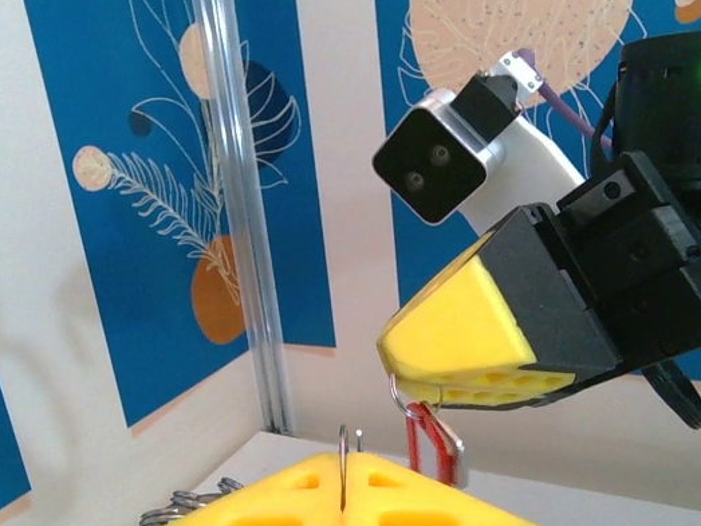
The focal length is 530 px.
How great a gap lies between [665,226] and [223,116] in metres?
0.698

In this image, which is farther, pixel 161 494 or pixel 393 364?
pixel 161 494

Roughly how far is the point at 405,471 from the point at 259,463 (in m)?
0.728

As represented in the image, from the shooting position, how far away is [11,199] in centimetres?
50.6

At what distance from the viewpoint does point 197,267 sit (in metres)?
0.740

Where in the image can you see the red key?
[440, 446]

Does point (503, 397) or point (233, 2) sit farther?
point (233, 2)

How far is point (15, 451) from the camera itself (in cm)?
50.4

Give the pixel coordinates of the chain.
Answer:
(176, 511)

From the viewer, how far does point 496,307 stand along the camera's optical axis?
0.151 meters

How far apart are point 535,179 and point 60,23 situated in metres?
0.553

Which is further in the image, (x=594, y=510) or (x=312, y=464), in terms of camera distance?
(x=594, y=510)

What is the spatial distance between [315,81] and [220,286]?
323 millimetres

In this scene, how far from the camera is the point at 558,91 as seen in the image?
603mm

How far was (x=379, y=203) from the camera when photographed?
2.390 ft

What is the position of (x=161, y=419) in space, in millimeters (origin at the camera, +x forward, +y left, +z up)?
(677, 249, -205)

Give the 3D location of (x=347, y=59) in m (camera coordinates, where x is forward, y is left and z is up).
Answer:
(0.701, 0.004, 0.266)

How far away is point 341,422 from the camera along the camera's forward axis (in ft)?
2.775

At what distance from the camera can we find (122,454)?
24.36 inches
